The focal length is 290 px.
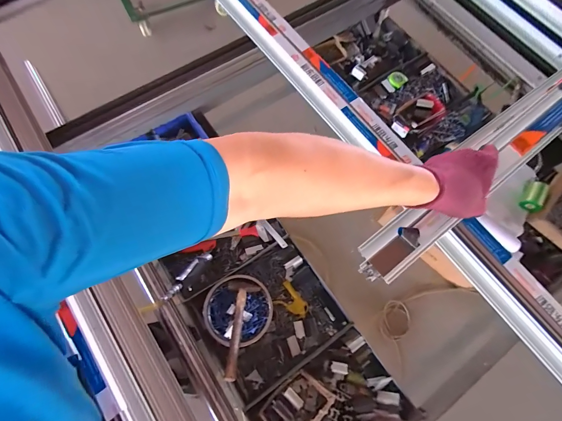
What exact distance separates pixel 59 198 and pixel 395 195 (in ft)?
1.029

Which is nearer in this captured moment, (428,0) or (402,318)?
(428,0)

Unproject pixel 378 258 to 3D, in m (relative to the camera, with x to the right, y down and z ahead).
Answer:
(0.137, 0.068, 0.404)

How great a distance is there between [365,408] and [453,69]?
151.1 centimetres

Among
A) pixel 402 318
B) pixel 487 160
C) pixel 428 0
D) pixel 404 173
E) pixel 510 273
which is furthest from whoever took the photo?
pixel 402 318

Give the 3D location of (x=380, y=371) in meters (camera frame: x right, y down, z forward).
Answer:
(0.308, 0.498, 0.891)

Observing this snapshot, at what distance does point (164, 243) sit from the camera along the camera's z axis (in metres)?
0.229

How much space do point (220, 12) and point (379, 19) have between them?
3.791ft

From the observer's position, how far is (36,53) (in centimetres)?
109.3

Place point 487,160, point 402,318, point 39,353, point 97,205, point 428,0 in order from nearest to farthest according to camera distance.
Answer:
point 97,205, point 39,353, point 487,160, point 428,0, point 402,318

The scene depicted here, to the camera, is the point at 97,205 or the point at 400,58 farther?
the point at 400,58

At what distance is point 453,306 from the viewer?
1.301 meters

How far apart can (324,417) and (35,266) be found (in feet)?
2.897

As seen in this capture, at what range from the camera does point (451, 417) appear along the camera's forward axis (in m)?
1.022

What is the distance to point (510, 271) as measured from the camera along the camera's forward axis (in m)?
0.459

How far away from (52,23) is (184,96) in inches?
27.23

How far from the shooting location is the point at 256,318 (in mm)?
891

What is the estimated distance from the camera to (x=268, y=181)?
0.267 metres

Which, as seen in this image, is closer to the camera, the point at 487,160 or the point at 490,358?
the point at 487,160

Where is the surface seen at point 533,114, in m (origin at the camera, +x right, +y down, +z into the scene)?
(0.477, -0.181, 0.544)

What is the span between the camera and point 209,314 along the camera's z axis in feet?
2.928

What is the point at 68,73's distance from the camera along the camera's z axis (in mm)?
1258
